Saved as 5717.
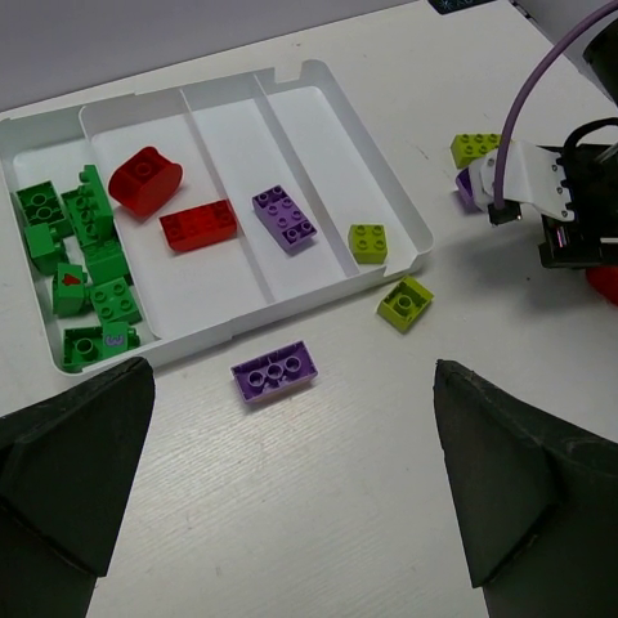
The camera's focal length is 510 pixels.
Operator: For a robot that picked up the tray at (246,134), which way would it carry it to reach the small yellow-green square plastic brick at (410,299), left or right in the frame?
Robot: Right
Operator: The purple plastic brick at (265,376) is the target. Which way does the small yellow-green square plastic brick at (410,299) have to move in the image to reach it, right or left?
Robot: Left
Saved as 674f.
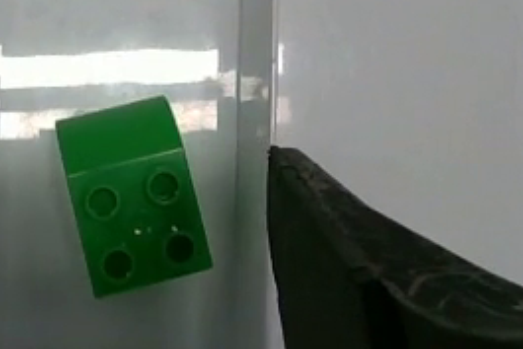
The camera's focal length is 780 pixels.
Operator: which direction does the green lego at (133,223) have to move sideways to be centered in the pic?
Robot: Right
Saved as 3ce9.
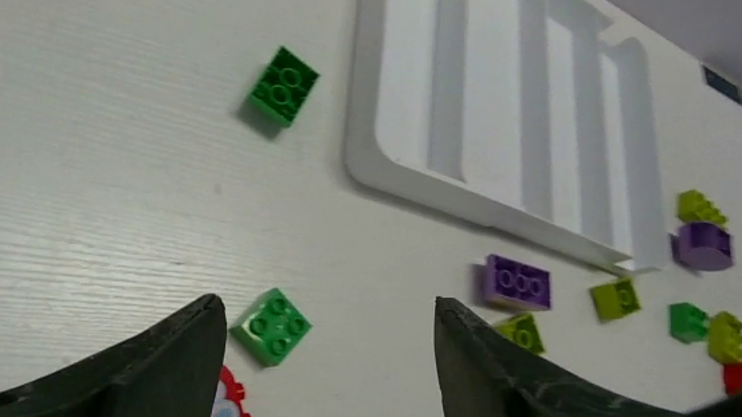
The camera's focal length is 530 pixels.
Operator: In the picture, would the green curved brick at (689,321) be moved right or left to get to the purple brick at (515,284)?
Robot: Left
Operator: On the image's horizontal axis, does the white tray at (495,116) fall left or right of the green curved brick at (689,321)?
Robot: Left
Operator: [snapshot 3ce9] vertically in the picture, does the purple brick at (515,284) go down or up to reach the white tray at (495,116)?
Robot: Up
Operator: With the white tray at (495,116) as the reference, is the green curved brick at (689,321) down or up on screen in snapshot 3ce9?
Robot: Down
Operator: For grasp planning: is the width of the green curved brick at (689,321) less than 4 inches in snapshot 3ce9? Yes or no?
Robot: Yes
